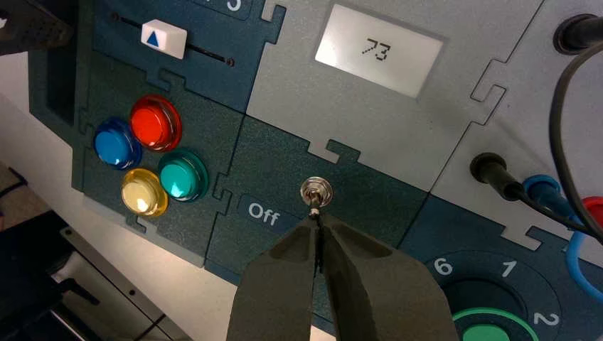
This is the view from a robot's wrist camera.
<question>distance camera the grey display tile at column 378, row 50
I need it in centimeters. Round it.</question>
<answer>I'd say 13 cm.</answer>
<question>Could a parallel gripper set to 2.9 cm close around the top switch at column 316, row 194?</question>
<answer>yes</answer>
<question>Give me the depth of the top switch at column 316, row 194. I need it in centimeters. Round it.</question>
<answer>Estimated at 16 cm.</answer>
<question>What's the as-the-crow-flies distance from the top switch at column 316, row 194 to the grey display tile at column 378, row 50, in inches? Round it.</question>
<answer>It's about 3 in.</answer>
